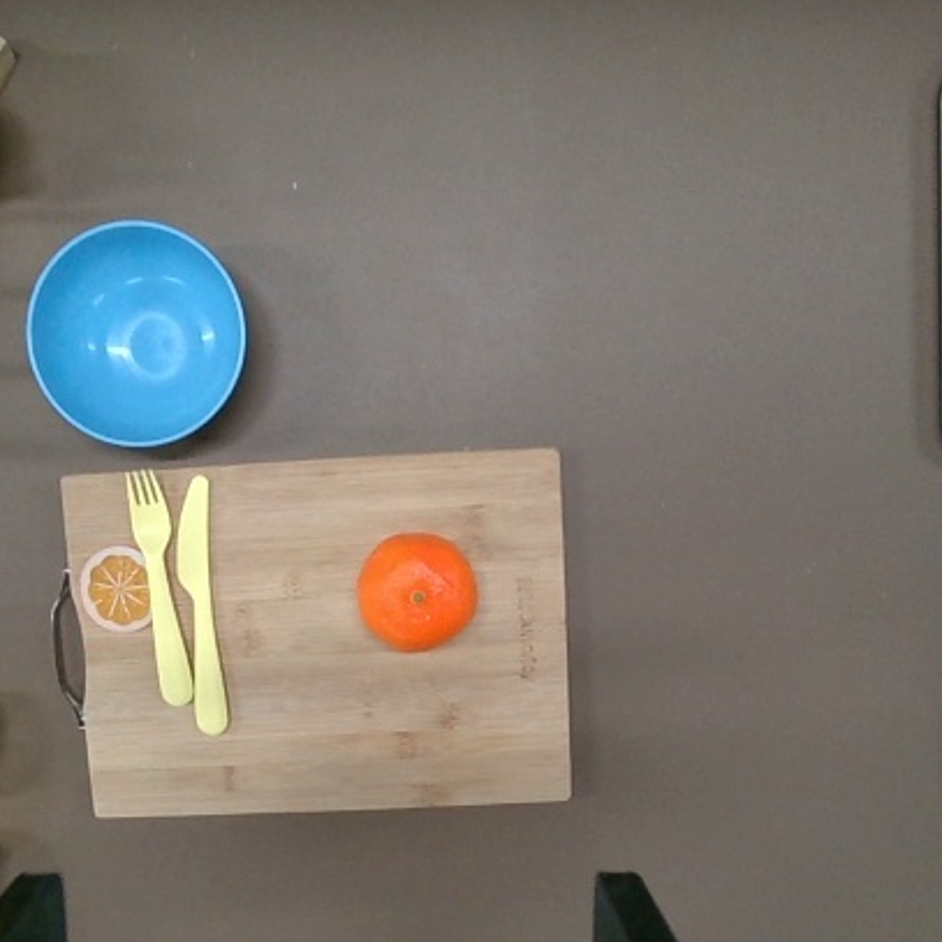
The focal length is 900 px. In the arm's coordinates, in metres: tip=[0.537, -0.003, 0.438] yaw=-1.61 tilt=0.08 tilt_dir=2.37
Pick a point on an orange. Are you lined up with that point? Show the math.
Orange: pixel (415, 584)
Spot straight below the gripper: (404, 567)
Gap right in the picture ~ 0.006 m
Gap up in the picture ~ -0.010 m
Picture right, in the arm's axes = (cos(yaw), sin(yaw)) = (cos(-1.61), sin(-1.61)) = (-0.039, -0.999)
Picture up, in the arm's axes = (-sin(yaw), cos(yaw)) = (0.999, -0.039)
Move = gap right * picture right + gap up * picture up = 0.006 * (-0.039, -0.999) + (-0.010) * (0.999, -0.039) = (-0.010, -0.006) m
New position = tip + move = (0.537, -0.003) + (-0.010, -0.006) = (0.527, -0.009) m
Distance to move = sqrt((-0.010)**2 + (-0.006)**2) = 0.012 m
Lined up (within 0.02 m)? 0.012 < 0.02, so yes
